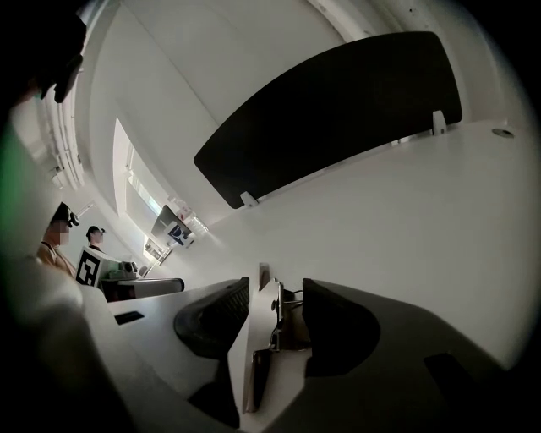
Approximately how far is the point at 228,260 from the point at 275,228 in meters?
0.138

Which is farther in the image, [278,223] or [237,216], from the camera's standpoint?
[237,216]

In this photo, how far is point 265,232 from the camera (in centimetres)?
29.5

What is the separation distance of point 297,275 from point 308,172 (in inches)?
11.43

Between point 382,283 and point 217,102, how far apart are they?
0.659 metres

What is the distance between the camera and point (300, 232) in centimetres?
22.5

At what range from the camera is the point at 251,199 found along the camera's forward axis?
0.449 meters

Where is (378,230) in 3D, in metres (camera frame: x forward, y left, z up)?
(0.138, -0.138, -0.017)

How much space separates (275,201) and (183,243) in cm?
64.1

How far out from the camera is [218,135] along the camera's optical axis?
1.066ft

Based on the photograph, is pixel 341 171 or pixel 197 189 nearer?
pixel 341 171

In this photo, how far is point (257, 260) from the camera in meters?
0.235

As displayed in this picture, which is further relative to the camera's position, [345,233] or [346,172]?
[346,172]

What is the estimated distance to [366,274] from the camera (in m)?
0.113

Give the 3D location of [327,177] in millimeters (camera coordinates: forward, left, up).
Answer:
(315, -147, 107)

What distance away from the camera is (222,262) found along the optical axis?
29.8 cm

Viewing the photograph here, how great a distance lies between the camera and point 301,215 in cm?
26.4

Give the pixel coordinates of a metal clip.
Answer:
(262, 338)
